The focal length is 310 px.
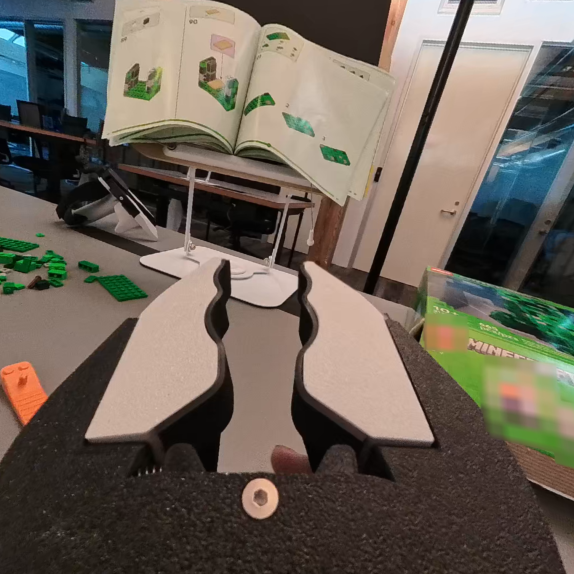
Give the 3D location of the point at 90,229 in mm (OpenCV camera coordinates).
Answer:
(-363, -107, 532)

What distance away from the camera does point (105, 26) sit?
4273 mm

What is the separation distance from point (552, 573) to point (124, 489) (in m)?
0.066

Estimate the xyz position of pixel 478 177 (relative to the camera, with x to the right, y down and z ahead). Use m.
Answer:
(1.899, -1.109, 3.264)

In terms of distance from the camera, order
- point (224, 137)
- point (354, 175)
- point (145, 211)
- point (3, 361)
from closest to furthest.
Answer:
1. point (3, 361)
2. point (224, 137)
3. point (354, 175)
4. point (145, 211)

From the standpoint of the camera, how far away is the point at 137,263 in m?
0.429

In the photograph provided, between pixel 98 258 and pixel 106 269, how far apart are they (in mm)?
47

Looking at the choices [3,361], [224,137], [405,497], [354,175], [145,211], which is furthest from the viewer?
[145,211]

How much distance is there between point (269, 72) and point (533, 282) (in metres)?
3.719

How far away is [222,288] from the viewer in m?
0.110

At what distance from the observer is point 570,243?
10.332 feet

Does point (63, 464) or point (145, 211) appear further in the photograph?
point (145, 211)

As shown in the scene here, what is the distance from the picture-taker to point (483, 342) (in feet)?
0.808

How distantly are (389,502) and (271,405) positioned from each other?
19.0cm

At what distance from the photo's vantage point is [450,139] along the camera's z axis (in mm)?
3244

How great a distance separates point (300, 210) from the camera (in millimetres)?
2141

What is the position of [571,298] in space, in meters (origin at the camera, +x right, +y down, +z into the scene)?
(2.506, 0.096, 2.960)

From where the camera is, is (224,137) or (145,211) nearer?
(224,137)

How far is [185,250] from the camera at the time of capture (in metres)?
0.484

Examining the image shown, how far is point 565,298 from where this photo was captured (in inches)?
116.84

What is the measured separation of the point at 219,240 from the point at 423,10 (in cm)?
298.8

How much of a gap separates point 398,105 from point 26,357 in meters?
3.887
